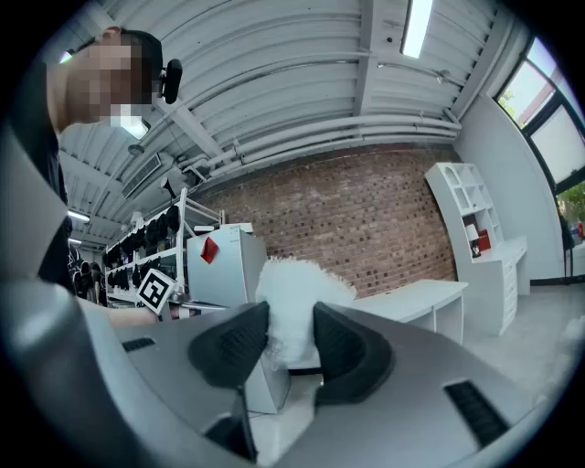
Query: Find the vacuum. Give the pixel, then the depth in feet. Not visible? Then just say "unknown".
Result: unknown
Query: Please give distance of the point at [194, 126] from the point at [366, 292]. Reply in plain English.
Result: Approximately 8.4 ft.
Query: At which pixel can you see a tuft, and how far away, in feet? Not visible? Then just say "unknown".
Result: [297, 293], 0.3 ft
